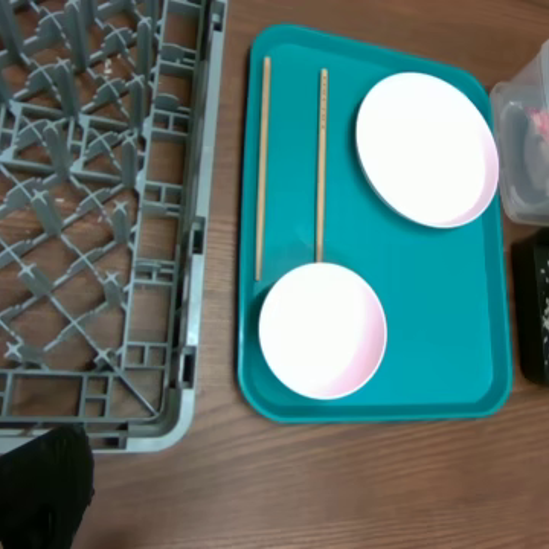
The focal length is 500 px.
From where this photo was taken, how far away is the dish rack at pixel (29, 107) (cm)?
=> I'd say 41.4 centimeters.
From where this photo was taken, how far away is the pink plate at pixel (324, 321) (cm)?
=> I'd say 46.6 centimeters.
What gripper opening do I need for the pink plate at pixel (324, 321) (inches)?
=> Best guess: 4.6 inches.
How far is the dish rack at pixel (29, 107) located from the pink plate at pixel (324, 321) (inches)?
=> 12.3 inches
